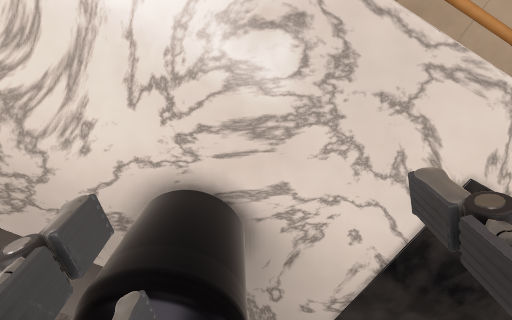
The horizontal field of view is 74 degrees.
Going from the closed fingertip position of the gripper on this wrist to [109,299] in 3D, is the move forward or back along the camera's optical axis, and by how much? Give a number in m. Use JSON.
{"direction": "forward", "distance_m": 0.210}

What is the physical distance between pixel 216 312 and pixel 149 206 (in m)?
0.23

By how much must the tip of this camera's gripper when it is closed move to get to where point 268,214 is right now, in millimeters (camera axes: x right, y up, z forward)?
(18, -65, 441)

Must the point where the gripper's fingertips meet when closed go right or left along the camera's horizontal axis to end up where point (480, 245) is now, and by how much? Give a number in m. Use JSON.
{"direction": "right", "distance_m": 0.062}

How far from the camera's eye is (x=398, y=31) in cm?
45.1

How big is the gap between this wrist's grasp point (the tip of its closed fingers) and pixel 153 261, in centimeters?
28.4

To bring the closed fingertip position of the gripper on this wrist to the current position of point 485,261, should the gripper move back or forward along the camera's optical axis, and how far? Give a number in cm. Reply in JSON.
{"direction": "back", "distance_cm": 5.2}

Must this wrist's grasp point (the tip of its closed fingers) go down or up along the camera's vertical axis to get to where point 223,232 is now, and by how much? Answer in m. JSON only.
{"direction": "down", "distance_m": 0.076}

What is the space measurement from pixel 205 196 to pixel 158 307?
215 mm

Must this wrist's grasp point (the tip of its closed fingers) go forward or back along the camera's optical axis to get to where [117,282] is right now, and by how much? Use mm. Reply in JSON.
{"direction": "forward", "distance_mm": 221}

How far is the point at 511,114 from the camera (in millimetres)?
501

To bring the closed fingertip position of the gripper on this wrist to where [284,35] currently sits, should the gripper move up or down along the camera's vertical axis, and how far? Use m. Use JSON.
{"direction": "up", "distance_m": 0.199}

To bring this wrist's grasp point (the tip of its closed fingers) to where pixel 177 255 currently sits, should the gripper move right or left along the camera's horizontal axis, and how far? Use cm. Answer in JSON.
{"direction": "left", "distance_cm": 9.9}

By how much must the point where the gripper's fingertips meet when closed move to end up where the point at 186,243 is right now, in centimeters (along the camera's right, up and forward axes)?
(-9.3, -7.6, 28.0)

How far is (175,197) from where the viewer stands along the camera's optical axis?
53.2 centimetres

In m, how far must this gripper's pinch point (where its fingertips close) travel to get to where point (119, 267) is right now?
0.31

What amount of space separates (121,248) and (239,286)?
163 mm

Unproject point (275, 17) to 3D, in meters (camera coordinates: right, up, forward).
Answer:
(0.026, 0.188, 0.446)

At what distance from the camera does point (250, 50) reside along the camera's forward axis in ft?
1.53

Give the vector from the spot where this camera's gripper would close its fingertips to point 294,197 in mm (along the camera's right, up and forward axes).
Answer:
(61, -34, 424)
